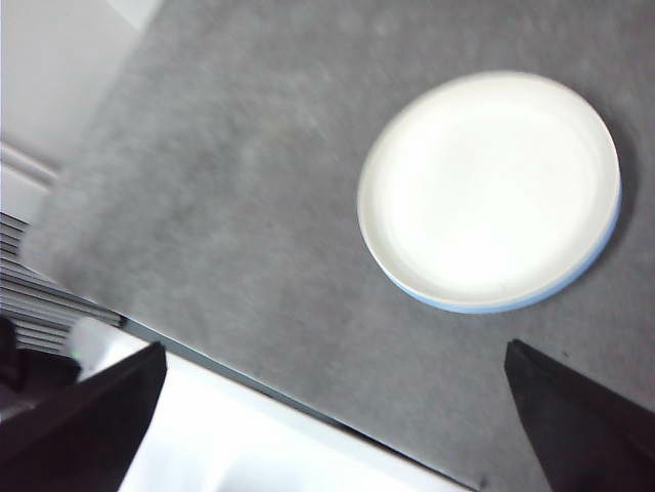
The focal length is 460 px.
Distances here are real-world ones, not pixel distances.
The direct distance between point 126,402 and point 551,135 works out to 0.379 meters.
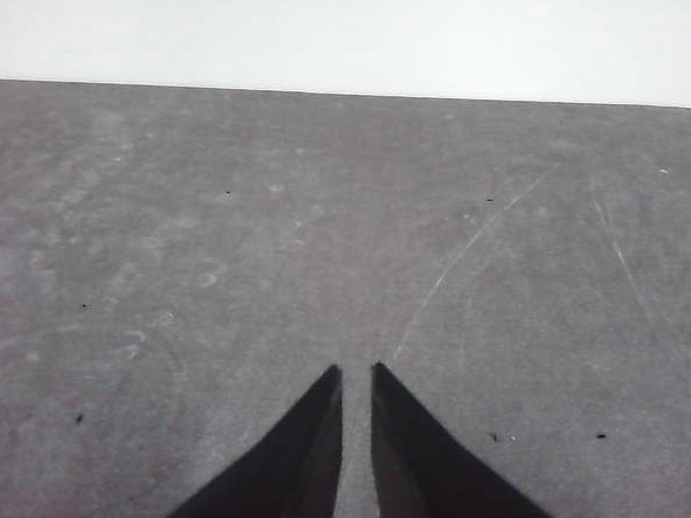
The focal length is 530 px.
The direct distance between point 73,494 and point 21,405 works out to 0.062 meters.
